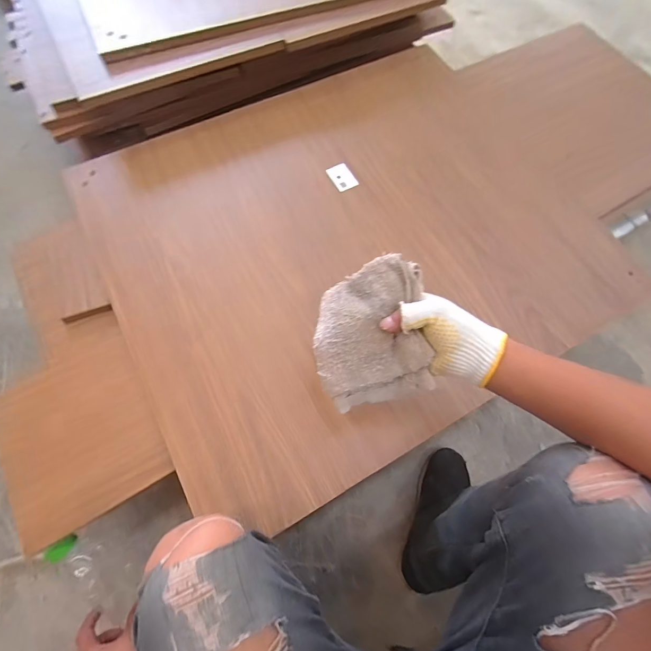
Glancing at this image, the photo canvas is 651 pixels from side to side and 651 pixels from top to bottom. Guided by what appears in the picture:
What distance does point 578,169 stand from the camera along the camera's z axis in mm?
699

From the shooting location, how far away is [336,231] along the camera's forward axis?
25.00 inches

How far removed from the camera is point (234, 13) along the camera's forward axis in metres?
0.702

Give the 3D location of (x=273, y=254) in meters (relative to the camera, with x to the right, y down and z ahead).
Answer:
(-0.092, -0.126, 0.620)

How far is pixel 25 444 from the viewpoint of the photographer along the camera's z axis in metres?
0.518

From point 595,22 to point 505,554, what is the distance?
160.3 cm

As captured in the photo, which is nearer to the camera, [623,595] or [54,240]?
[623,595]

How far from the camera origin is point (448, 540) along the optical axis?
468 mm

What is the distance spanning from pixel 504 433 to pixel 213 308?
656 millimetres

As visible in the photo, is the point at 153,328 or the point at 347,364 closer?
the point at 347,364

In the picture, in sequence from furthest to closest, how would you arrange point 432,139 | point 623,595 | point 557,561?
point 432,139 → point 557,561 → point 623,595

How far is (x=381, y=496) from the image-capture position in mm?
694

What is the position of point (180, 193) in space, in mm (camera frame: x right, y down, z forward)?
(-275, -249, 663)

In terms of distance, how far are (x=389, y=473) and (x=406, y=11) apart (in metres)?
1.009

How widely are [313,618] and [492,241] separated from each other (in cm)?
62.9

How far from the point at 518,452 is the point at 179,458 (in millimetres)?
672

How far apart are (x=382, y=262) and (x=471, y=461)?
53.7cm

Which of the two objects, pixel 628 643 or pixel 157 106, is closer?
pixel 628 643

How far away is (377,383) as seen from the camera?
16.33 inches

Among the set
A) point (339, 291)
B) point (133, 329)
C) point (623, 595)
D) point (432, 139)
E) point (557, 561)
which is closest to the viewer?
point (623, 595)

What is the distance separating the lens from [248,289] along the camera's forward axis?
60.0 cm

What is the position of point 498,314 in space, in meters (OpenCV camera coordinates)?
(0.294, -0.018, 0.590)

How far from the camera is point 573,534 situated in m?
0.299
